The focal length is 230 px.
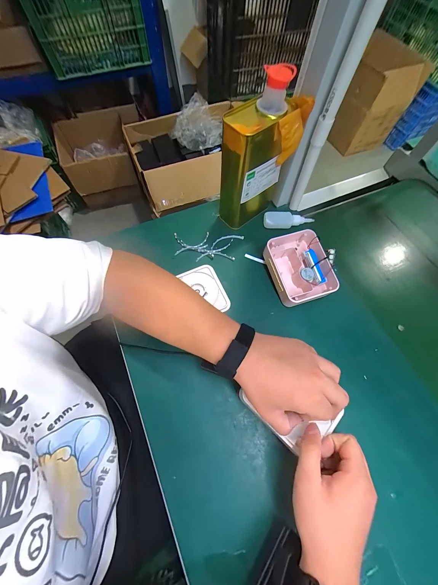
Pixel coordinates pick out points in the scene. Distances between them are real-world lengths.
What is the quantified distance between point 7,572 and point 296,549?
0.275 metres

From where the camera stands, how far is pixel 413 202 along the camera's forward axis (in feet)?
2.087

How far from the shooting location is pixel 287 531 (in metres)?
0.271

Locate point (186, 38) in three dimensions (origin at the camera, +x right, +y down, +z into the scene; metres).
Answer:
(-0.192, -1.509, 1.356)

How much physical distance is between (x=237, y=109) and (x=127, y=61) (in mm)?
1197

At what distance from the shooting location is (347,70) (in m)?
0.290

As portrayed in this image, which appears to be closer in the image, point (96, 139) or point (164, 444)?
point (164, 444)

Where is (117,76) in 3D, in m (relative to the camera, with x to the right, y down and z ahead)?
(-0.494, -1.052, 1.108)

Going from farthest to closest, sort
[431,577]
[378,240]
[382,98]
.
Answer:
[382,98] > [378,240] > [431,577]

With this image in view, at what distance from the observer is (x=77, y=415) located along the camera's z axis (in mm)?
325

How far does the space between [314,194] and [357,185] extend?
5.54 inches

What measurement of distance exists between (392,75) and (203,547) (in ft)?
6.607

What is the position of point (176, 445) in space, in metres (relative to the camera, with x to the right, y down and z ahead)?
(-0.066, 0.236, 0.352)

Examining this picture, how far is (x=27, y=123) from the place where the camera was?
1.110 m

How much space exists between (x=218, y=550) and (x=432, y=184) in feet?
2.936

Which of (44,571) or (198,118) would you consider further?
(198,118)

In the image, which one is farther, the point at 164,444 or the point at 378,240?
the point at 378,240

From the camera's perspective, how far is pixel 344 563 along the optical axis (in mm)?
225

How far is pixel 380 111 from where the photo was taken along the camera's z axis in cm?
140.7

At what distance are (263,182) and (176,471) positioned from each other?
49.3 cm

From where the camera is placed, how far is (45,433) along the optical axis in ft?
0.943

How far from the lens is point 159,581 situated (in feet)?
1.547

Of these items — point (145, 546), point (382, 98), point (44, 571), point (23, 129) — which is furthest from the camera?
point (382, 98)
